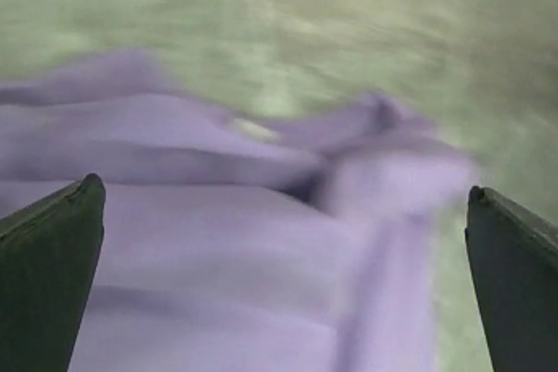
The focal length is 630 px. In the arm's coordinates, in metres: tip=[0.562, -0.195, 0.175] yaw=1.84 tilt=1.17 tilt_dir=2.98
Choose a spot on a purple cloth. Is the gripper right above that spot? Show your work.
Purple cloth: pixel (252, 367)
Spot straight below the gripper: (40, 191)
Gap right in the image ≈ 0.110 m
Gap up in the image ≈ -0.090 m
Image right, in the arm's axes = (cos(yaw), sin(yaw)) = (cos(1.84), sin(1.84)) = (-0.266, 0.964)
Image up, in the arm's axes = (-sin(yaw), cos(yaw)) = (-0.964, -0.266)
Move = gap right * image right + gap up * image up = 0.110 * (-0.266, 0.964) + (-0.090) * (-0.964, -0.266) = (0.057, 0.130) m
Target = tip + move = (0.562, -0.195) + (0.057, 0.130) = (0.619, -0.065) m
Distance to move = sqrt(0.057^2 + 0.130^2) = 0.142 m
Lined up (within 0.02 m)? 0.142 >= 0.02, so no
